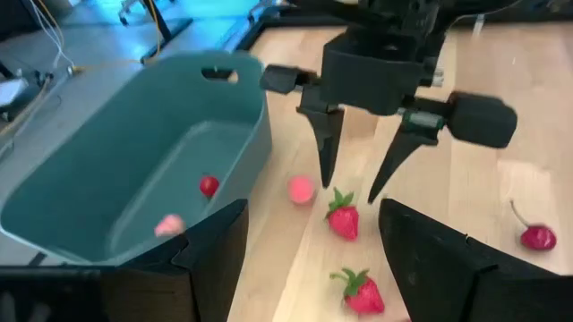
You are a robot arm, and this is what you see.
Question: Estimate where the pink ball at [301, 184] is relative to the camera in 3D, returning x, y, z in inches with axes x right, y down, z forward.
Answer: [0.6, 0.9, 13.2]

Question: Relative to the camera, where is the red cherry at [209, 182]? Axes are x right, y down, z forward; units are inches.
Answer: [-3.9, 0.9, 14.4]

